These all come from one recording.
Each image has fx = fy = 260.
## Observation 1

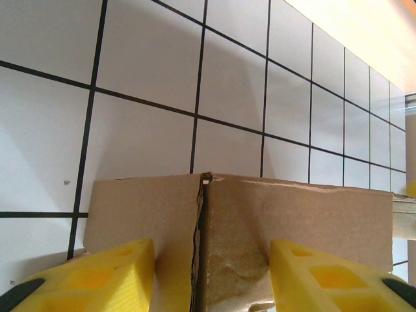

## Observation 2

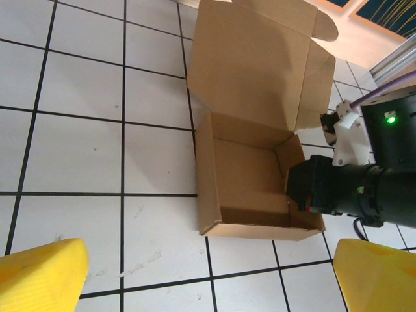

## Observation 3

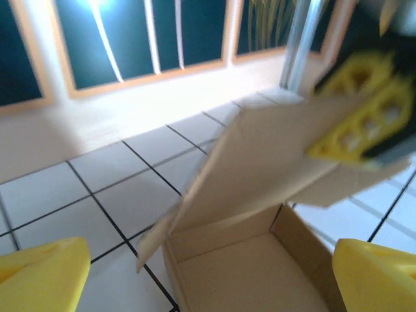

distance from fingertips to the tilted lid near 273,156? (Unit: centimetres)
7 centimeters
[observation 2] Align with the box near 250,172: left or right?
Right
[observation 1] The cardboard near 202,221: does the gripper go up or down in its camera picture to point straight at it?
Up
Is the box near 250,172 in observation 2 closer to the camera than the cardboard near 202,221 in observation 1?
No
